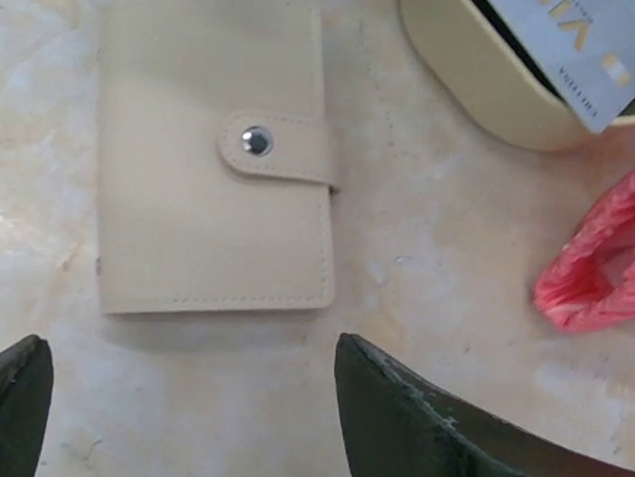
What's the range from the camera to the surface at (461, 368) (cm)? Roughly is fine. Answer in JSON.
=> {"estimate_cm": 24}
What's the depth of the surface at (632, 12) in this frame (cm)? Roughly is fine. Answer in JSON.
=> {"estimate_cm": 23}
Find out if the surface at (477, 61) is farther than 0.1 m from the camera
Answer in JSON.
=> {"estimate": true}
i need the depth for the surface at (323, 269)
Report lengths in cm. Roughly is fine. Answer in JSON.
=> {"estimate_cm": 20}
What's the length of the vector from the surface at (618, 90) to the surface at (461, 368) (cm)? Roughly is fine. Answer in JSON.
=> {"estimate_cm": 10}
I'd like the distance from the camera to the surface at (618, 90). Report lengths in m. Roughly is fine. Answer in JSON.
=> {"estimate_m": 0.22}
